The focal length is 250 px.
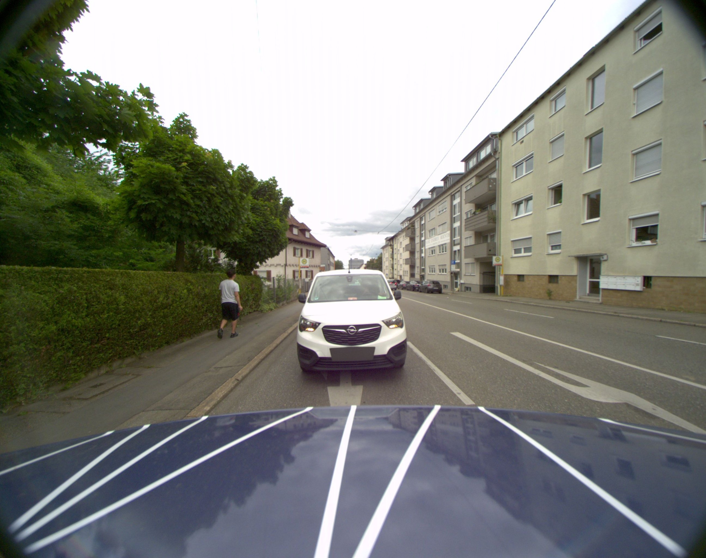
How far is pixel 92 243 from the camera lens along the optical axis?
952 centimetres

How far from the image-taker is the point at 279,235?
9.91 metres

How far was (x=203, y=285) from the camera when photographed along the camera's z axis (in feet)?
21.3

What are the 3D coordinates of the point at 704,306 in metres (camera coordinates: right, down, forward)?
(12.74, 0.91, 9.03)

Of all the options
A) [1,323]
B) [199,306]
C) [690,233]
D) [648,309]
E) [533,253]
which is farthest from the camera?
[533,253]

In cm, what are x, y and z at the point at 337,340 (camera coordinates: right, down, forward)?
(-24, 82, 349)

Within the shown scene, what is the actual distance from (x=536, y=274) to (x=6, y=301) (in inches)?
849

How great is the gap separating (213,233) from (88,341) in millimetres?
3138

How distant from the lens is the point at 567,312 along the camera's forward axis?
12009 millimetres

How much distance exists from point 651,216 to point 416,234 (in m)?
35.9

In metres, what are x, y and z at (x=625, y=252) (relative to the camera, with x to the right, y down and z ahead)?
(12.61, -1.34, 11.52)

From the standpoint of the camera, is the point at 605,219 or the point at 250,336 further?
the point at 605,219

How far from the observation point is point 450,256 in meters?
31.0

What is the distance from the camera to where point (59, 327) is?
3.15 metres

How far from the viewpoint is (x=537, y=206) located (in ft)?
54.9

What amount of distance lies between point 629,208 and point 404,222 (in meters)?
46.9

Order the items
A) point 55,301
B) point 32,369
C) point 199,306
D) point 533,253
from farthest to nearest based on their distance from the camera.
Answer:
point 533,253 > point 199,306 > point 55,301 > point 32,369

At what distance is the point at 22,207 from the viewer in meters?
6.42

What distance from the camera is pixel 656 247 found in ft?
34.0

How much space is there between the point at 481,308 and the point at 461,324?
5.62m

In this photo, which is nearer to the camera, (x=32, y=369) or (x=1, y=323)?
(x=1, y=323)

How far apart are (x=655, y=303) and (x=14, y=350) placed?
18171 mm

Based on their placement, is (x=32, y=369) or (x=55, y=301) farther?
(x=55, y=301)
